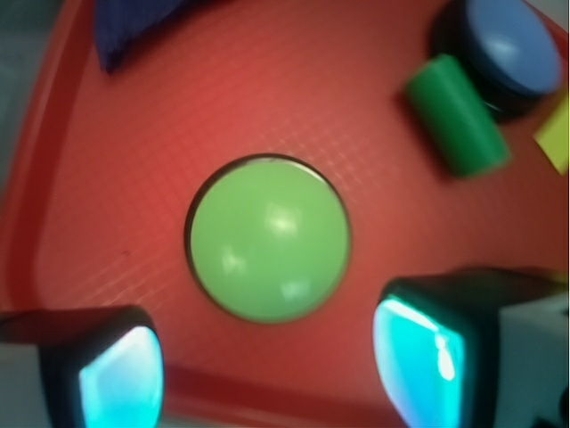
What's the camera's distance to the surface at 93,164? -> 15.8 cm
Of the surface at 440,100 and the surface at 452,205, which lies nearer to the camera? -> The surface at 440,100
Let me know the depth of the surface at 171,46. -> 16.2 cm
How far is the surface at 313,407 located from the surface at 104,194? -> 16.2 cm
What distance is there between the surface at 452,205 and the surface at 440,100? -> 6.1 cm
